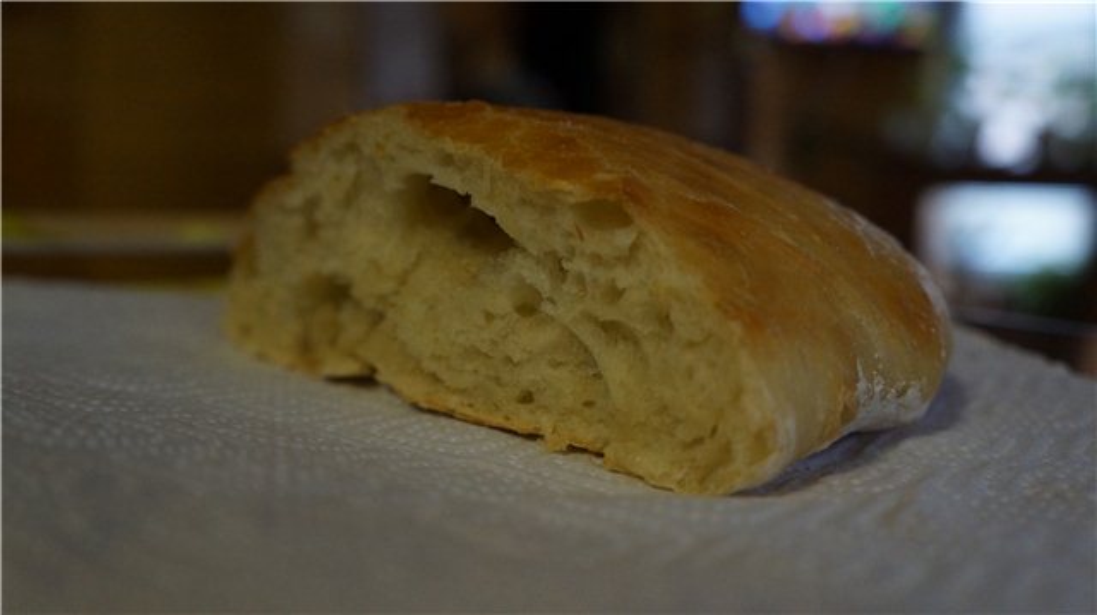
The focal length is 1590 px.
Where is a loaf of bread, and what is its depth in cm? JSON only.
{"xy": [587, 288], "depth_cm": 27.3}
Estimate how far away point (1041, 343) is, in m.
0.379
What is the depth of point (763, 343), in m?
0.249
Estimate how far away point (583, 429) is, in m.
0.277
